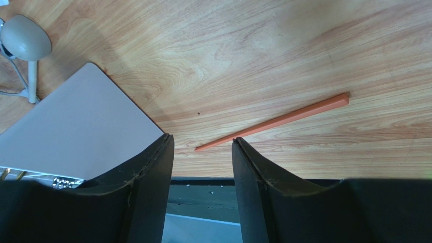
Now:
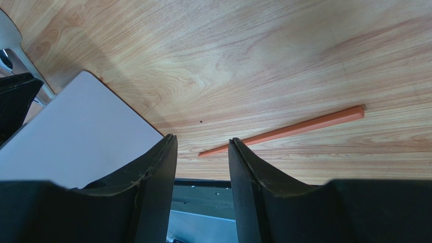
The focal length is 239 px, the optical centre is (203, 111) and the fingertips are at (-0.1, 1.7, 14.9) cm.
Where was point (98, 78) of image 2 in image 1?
[102, 70]
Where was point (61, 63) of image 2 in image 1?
[67, 55]
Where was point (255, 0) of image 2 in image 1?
out of view
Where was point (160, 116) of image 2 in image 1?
[160, 108]
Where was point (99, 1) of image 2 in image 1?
out of view
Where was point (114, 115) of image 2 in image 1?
[115, 106]
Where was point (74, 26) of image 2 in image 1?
[84, 17]
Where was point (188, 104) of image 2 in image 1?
[187, 95]
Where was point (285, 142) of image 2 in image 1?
[277, 133]
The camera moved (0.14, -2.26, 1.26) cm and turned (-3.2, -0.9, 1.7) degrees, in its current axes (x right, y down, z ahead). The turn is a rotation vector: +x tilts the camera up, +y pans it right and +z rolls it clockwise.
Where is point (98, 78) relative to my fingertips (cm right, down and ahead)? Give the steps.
In image 1: (102, 70)
Lens distortion: small
With the camera's turn undone = (102, 70) rotated by (3.2, 0.9, -1.7) degrees = (104, 59)
Disparity in y = 59 - 78 = -19 px
Pixels from centre = 59 - 111 = -52 px
Depth = (focal length × move down - pixels from centre × move ahead) / disparity = (239 × (-2.26) - (-52) × 1.26) / (-19) = (-540.14 - (-65.52)) / (-19) = -474.62 / (-19) = 25.0 cm
Right of the camera = (x - centre x) × depth / focal length = (98 - 203) × 25.0 / 239 = -11.0 cm
Down from the camera = (y - centre y) × depth / focal length = (78 - 111) × 25.0 / 239 = -3.5 cm
From the fingertips = (right, down, depth) - fingertips = (-11.0, -3.5, 25.0) - (-0.1, 1.7, 14.9) = (-10.9, -5.2, 10.1) cm
Would the fingertips close on that exact spot? no
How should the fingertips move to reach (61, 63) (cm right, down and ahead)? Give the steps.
In image 1: (67, 55)
Lens distortion: small
With the camera's turn undone = (67, 55) rotated by (3.2, 0.9, -1.7) degrees = (68, 45)
Disparity in y = 45 - 63 = -18 px
Pixels from centre = 45 - 111 = -66 px
Depth = (focal length × move down - pixels from centre × move ahead) / disparity = (239 × (-2.26) - (-66) × 1.26) / (-18) = (-540.14 - (-83.16)) / (-18) = -456.98 / (-18) = 25.4 cm
Right of the camera = (x - centre x) × depth / focal length = (61 - 203) × 25.4 / 239 = -15.1 cm
Down from the camera = (y - centre y) × depth / focal length = (63 - 111) × 25.4 / 239 = -5.1 cm
From the fingertips = (right, down, depth) - fingertips = (-15.1, -5.1, 25.4) - (-0.1, 1.7, 14.9) = (-15.0, -6.8, 10.5) cm
Would the fingertips close on that exact spot? no
